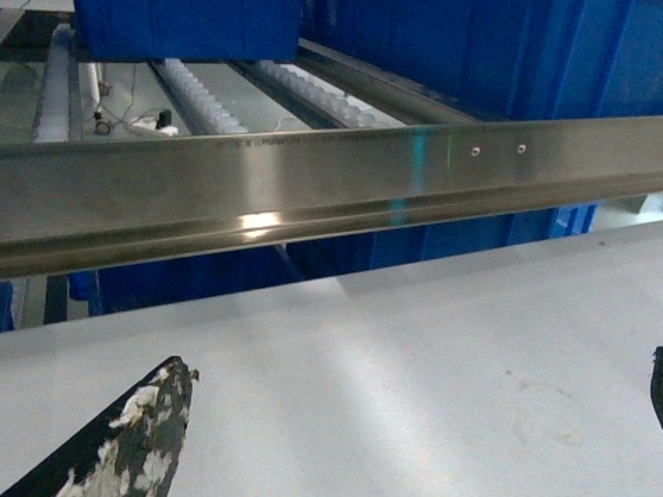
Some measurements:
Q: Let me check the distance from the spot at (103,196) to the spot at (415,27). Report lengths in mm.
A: 500 mm
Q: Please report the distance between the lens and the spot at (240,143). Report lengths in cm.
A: 43.7 cm
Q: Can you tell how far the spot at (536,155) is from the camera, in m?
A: 0.563 m
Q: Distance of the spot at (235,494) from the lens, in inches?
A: 15.1 in
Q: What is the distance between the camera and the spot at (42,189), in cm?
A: 40.2 cm
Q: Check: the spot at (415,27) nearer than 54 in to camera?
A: yes
